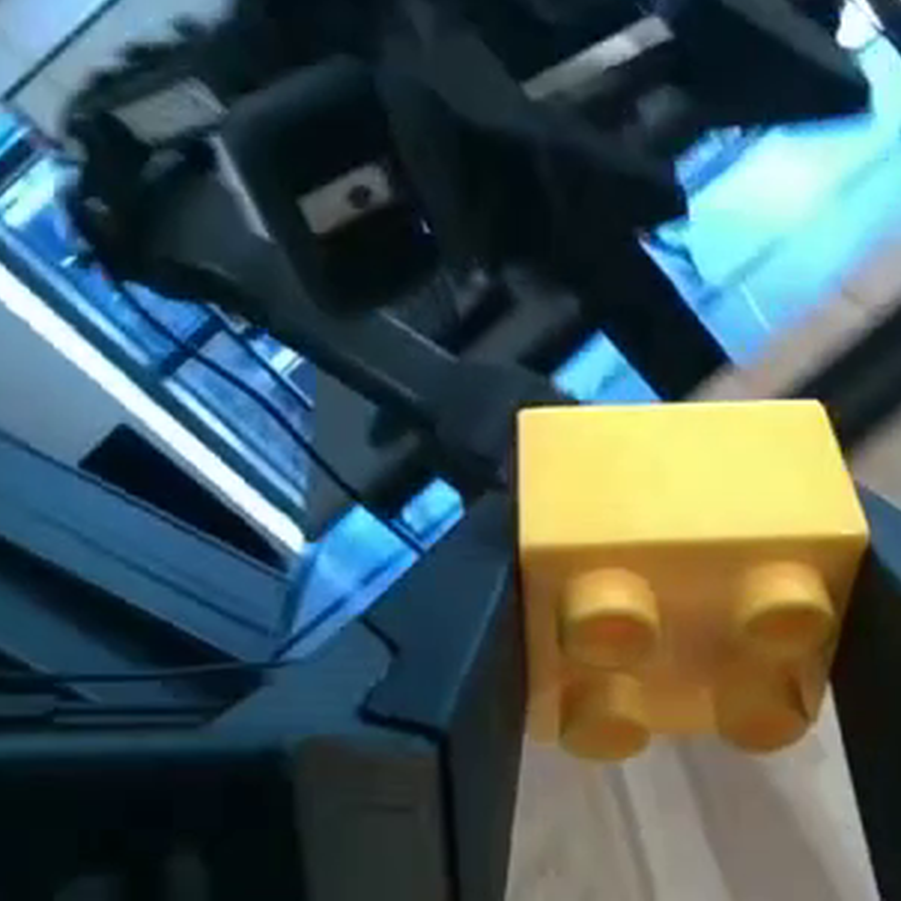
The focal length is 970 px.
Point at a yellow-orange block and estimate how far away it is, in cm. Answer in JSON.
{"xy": [690, 499], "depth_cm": 9.3}
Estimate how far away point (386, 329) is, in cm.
56.5
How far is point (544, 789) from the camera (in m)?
0.543
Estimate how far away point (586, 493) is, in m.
0.093
